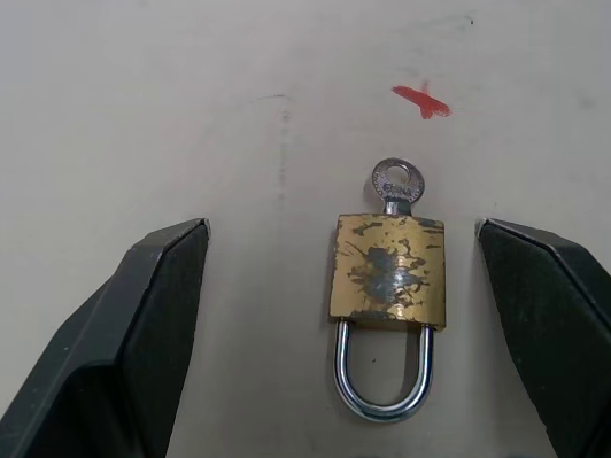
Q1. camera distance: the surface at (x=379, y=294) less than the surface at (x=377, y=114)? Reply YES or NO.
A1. YES.

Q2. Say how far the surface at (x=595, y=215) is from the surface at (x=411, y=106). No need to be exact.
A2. approx 5 cm

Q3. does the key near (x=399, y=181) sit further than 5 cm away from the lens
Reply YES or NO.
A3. YES.

